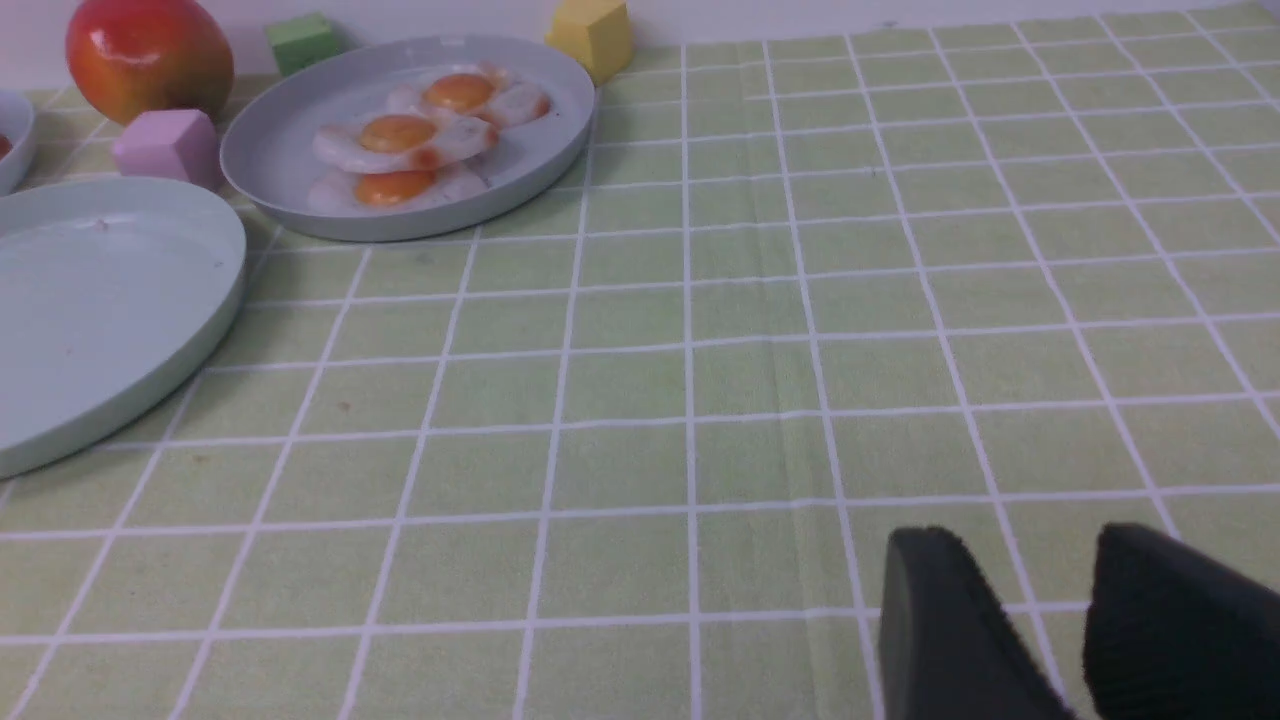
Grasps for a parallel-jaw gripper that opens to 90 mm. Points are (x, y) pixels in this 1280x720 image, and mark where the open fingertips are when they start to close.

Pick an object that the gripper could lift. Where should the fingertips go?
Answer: [[309, 273], [397, 206]]

